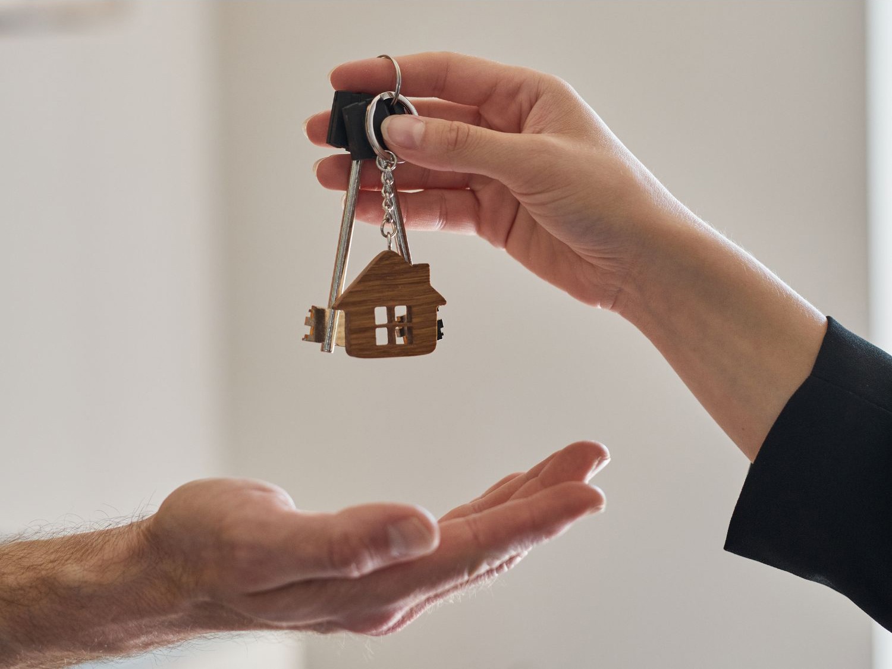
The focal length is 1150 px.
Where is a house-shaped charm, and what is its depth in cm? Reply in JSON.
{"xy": [390, 310], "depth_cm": 41.8}
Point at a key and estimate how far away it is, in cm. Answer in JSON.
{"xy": [341, 141], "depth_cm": 43.0}
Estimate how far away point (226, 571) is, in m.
0.337
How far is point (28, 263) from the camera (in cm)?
51.0
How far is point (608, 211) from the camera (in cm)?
42.6
